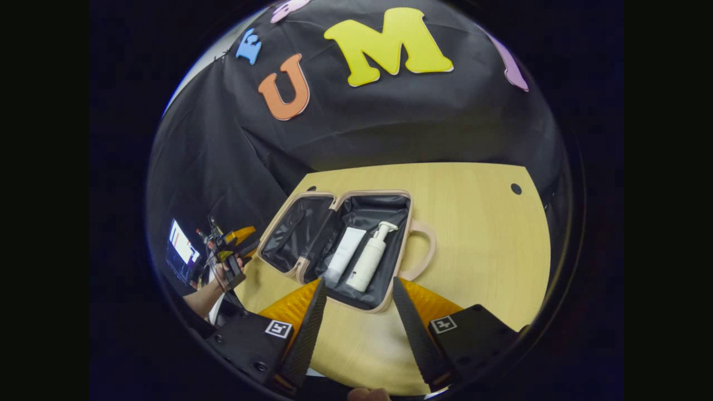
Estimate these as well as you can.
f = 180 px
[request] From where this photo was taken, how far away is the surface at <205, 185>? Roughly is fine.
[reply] 0.68 meters
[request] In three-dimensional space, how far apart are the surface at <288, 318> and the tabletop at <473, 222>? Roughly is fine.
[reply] 0.49 meters
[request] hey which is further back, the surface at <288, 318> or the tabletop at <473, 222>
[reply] the tabletop at <473, 222>
